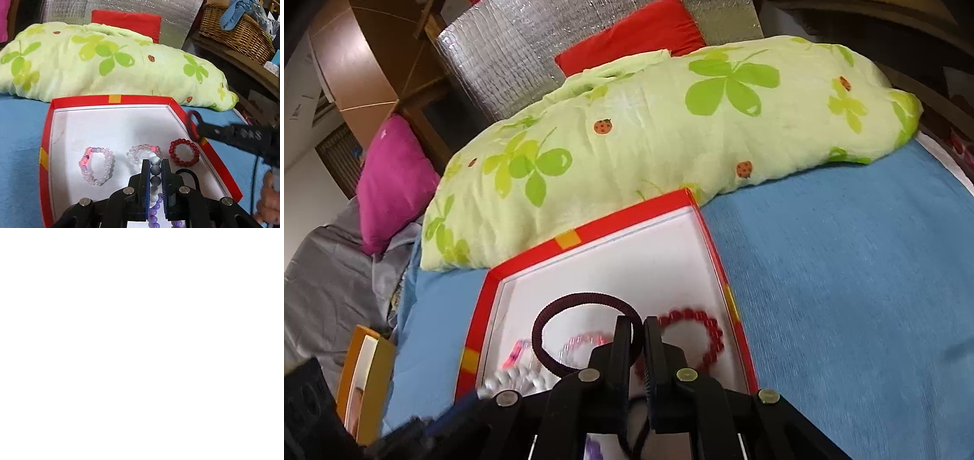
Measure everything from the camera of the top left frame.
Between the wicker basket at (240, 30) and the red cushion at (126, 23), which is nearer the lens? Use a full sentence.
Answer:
Of the two, the red cushion at (126, 23) and the wicker basket at (240, 30), the one nearest the camera is the wicker basket.
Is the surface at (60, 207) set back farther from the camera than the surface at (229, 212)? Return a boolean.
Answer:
true
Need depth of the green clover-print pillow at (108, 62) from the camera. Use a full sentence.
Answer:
The green clover-print pillow at (108, 62) lies at roughly 0.267 m from the camera.
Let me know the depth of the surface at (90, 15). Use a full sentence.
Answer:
The surface at (90, 15) appears at a camera distance of 0.632 m.
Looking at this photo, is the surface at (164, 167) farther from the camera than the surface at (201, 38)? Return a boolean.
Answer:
false
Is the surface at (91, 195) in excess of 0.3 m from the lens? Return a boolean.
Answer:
false
